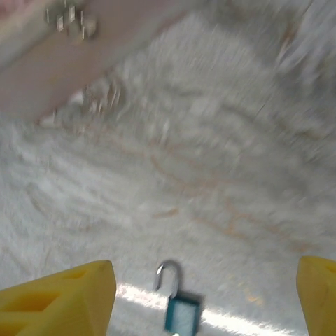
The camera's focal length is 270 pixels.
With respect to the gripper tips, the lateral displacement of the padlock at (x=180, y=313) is 1.8 cm left.
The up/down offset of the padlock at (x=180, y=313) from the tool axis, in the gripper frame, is 11.5 cm down.
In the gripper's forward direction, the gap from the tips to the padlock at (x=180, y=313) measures 6.7 cm.
